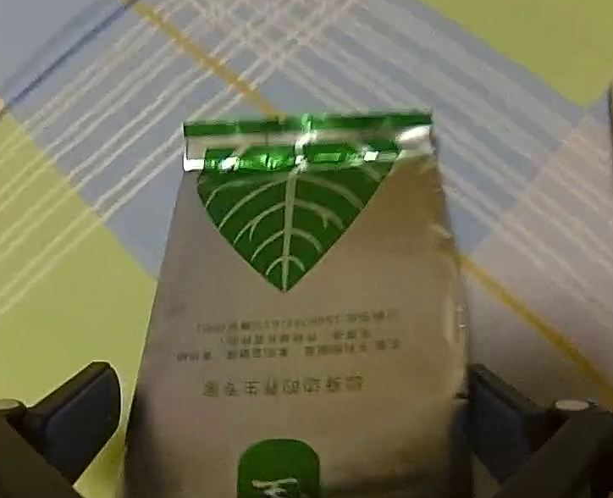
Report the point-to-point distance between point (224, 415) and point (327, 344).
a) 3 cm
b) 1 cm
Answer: a
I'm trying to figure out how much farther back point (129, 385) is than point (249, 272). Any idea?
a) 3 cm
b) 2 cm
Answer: a
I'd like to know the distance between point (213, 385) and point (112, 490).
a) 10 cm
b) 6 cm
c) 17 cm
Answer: b
